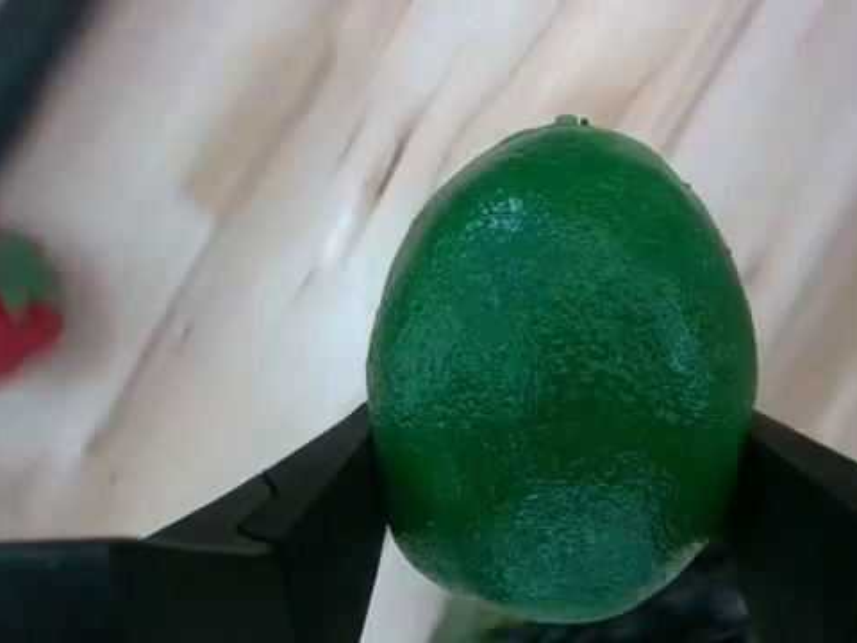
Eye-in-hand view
(1) To tow the lime toward the nearer side edge of the picture, do you pull it left?
A: no
B: yes
Solution: A
(2) To slide the lime toward the centre of the photo, which side of it should you push on, left or right?
A: left
B: right
Solution: B
